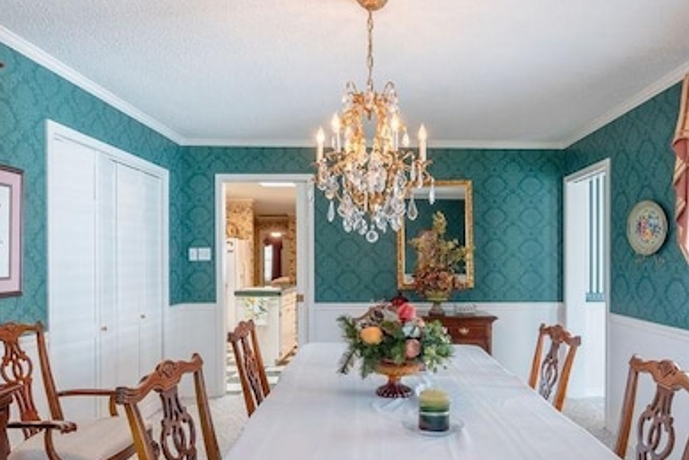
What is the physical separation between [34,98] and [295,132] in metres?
2.03

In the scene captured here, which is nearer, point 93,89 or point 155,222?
point 93,89

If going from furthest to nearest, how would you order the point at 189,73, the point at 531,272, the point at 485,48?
the point at 531,272
the point at 189,73
the point at 485,48

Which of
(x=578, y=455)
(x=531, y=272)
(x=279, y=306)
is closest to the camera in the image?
(x=578, y=455)

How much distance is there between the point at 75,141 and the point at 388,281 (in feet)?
9.06

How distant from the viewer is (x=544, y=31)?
2553 mm

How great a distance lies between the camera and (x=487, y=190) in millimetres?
4940

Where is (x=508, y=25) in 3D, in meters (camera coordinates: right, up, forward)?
(0.77, 0.95, 2.51)

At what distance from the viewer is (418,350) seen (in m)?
1.95

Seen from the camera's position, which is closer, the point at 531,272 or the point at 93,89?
the point at 93,89

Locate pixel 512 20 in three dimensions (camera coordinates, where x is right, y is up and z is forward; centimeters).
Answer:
(77, 95, 245)

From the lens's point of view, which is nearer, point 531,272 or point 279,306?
point 531,272

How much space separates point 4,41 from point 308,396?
2303mm

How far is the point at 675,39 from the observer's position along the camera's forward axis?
2596 mm

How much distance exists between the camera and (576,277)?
4.71 m

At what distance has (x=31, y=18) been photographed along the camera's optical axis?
2.67m

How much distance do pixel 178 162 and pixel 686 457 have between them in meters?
4.58

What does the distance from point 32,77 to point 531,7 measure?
8.45ft

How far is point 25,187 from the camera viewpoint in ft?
9.86

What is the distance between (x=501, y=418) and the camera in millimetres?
1745

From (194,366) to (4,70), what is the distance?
6.37 ft

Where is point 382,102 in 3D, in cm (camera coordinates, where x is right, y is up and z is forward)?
(18, 57, 247)

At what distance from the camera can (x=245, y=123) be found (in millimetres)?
4451
